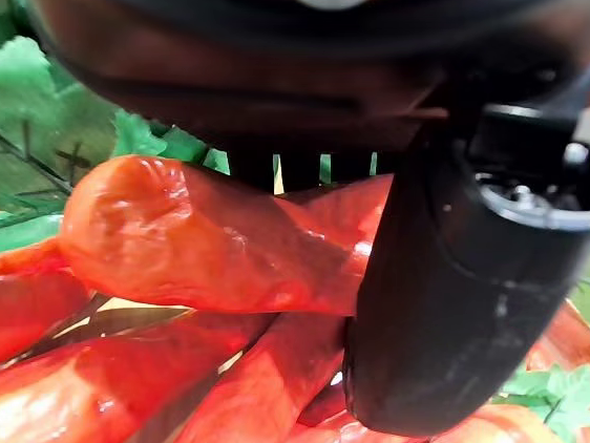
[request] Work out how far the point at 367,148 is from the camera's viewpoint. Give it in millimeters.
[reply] 79 mm.
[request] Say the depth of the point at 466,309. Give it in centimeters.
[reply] 5.8 cm.
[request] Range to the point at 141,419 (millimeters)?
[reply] 82 mm.
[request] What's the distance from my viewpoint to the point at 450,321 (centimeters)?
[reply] 6.0 cm.
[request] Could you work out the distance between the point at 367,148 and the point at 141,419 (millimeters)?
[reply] 89 mm.
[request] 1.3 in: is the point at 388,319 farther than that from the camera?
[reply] Yes.
